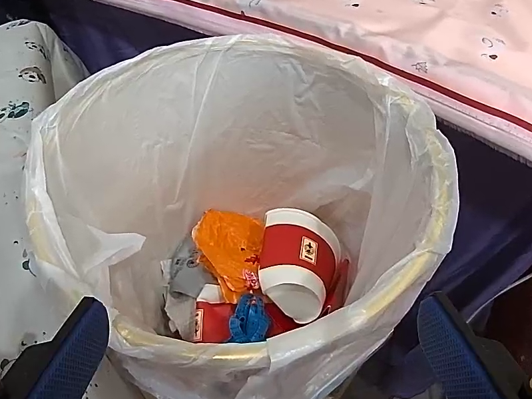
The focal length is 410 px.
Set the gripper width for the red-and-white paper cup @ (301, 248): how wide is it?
6.5cm.
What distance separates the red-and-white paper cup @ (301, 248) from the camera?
32.8cm.
